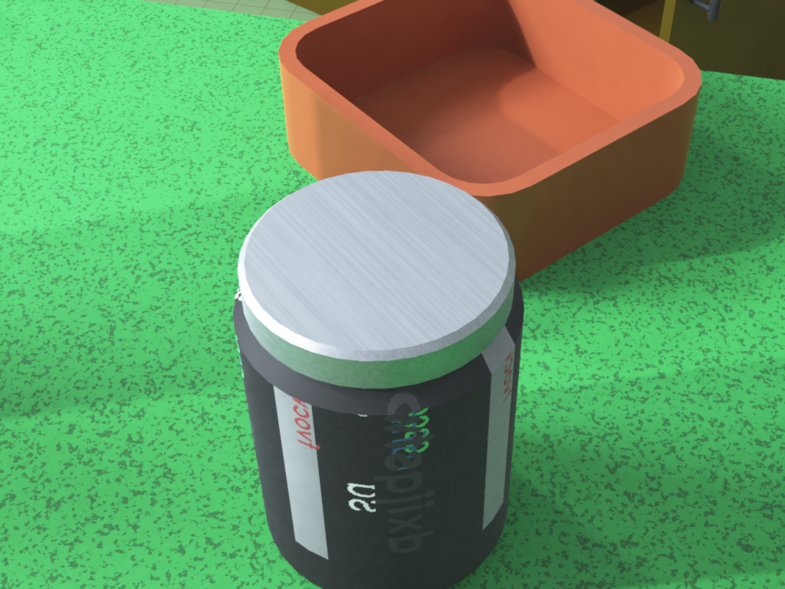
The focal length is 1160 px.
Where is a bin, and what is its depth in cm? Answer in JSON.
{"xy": [497, 109], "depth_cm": 58.4}
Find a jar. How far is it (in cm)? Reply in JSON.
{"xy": [381, 378], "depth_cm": 30.9}
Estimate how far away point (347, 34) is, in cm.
56.5
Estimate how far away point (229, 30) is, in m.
0.65
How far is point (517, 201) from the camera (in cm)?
46.4
